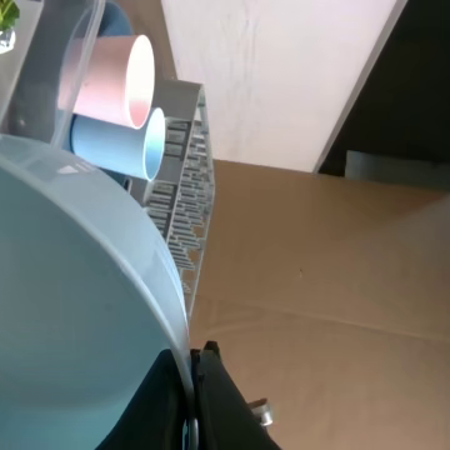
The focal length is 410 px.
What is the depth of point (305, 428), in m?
1.036
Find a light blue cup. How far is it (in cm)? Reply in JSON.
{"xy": [123, 149], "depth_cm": 40.1}
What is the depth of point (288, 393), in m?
1.062
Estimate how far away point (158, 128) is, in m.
0.447
